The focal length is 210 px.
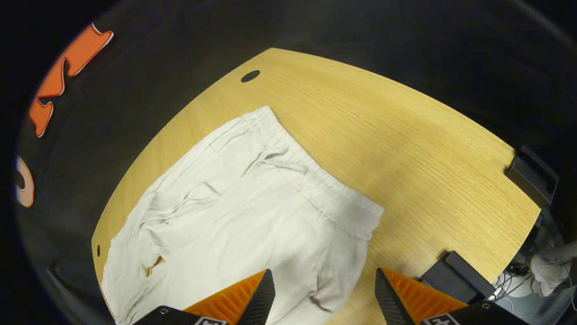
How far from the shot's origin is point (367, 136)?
25.7 centimetres

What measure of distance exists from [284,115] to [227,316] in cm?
32.1

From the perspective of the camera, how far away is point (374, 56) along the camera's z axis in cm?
60.7

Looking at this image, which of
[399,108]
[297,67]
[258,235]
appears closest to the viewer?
[258,235]

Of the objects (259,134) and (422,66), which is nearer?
(259,134)

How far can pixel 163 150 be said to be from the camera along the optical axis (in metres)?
0.465

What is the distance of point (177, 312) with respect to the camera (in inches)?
2.55

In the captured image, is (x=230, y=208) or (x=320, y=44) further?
(x=320, y=44)

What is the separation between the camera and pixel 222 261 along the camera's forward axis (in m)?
0.211

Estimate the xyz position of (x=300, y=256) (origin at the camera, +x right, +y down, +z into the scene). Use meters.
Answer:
(0.009, 0.104, 0.183)

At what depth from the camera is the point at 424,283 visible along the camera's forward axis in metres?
0.127

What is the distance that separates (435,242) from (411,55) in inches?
29.37

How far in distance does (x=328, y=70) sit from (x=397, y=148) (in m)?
0.263

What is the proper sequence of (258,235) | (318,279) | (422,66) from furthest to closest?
(422,66)
(258,235)
(318,279)

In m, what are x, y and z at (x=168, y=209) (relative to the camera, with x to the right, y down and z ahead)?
(-0.216, 0.084, 0.313)

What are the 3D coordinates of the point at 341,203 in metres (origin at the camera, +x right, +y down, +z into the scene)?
(0.054, 0.048, 0.205)

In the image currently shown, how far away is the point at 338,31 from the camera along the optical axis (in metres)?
0.545

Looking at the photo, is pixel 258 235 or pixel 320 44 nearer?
pixel 258 235

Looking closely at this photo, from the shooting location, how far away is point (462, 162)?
0.608 ft

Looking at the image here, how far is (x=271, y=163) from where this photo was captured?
0.880 feet

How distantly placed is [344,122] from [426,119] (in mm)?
122

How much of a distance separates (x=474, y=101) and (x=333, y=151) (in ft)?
2.553

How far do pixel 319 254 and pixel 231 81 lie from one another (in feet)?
1.790
